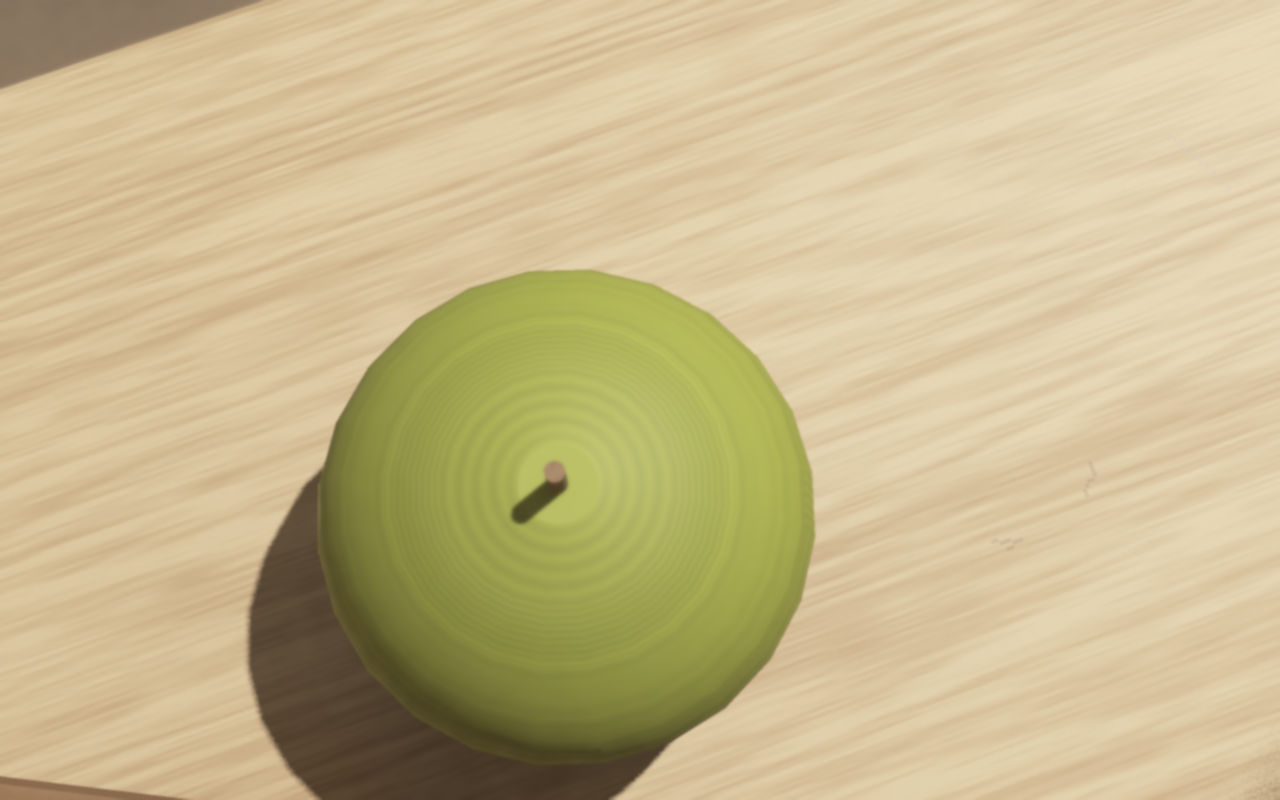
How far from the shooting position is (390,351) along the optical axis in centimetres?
22.6

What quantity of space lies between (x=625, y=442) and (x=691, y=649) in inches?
1.06

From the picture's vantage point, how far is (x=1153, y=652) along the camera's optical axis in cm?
26.5

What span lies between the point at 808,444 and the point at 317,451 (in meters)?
0.077

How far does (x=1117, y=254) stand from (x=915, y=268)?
3.3 cm

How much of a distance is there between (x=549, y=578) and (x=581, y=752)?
0.028 meters

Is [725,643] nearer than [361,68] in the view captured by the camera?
Yes

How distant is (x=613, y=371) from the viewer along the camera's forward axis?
211 millimetres

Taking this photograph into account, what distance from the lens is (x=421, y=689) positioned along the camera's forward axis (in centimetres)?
21.7

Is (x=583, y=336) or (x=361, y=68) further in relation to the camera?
(x=361, y=68)

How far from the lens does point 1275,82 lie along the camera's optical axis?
0.282m

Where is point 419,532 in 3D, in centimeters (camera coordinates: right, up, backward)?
(-2.7, -1.6, -20.9)

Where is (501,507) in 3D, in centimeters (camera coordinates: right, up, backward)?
(-1.7, -1.3, -20.6)

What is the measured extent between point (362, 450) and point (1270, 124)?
160 millimetres

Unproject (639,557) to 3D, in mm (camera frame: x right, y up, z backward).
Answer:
(0, -19, -206)

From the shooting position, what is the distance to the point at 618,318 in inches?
8.56

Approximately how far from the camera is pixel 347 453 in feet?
0.720

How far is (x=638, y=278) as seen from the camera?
0.902 ft

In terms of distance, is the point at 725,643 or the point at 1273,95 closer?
the point at 725,643

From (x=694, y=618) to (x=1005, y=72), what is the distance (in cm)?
12.0

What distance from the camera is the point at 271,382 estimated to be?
27.2 centimetres
